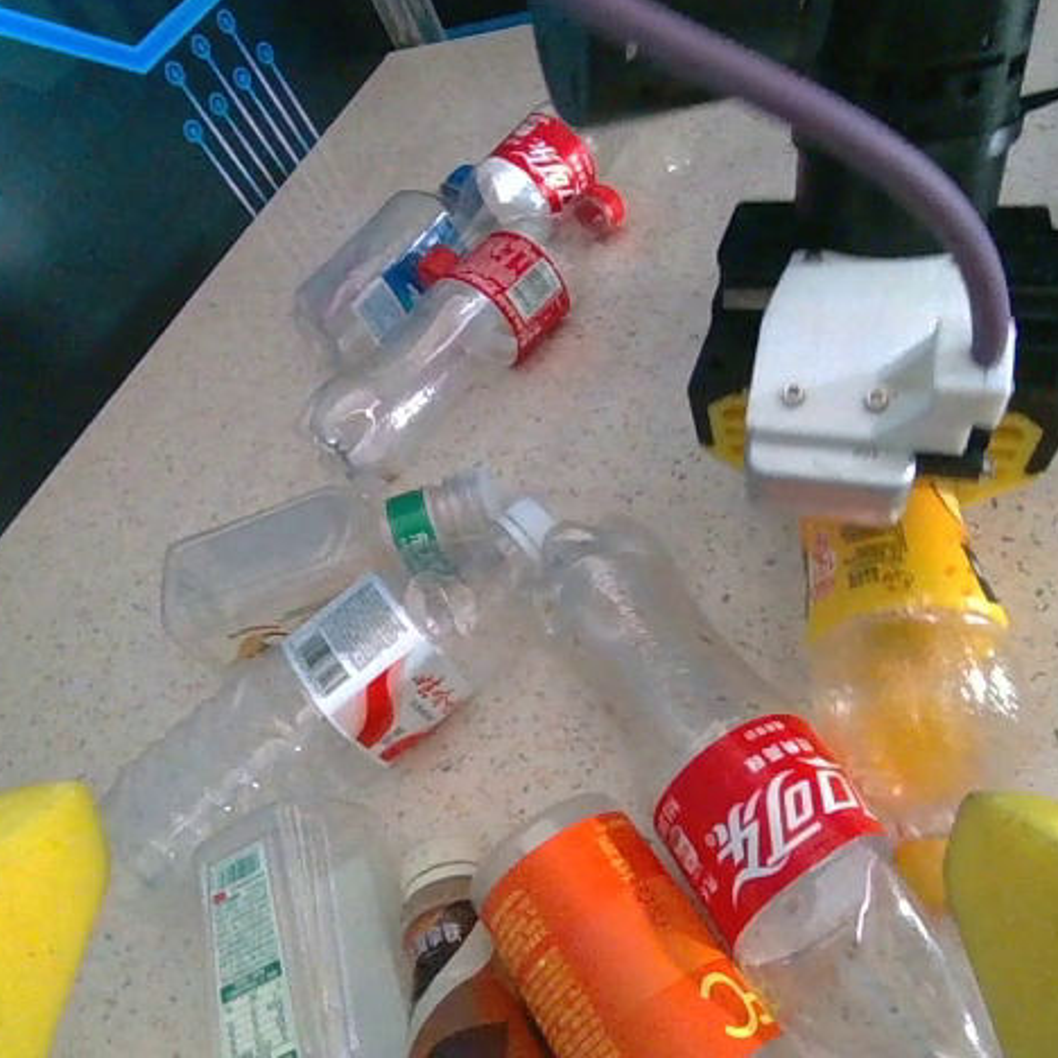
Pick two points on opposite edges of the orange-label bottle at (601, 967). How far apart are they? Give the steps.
Physical size ≈ 5.6 cm
Endpoints: (531, 1018), (691, 904)
Size in pixels = √((691 − 531)² + (1018 − 904)²) = 196 px
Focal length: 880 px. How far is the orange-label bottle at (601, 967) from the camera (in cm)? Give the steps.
Distance = focal length × physical size ÷ size in pixels = 880 × 5.6 ÷ 196 = 25.1 cm
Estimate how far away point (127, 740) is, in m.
0.45
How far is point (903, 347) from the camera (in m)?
0.22
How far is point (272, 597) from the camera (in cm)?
40.1
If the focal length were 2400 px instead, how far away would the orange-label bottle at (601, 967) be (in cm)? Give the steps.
Distance = focal length × physical size ÷ size in pixels = 2400 × 5.6 ÷ 196 = 68.6 cm
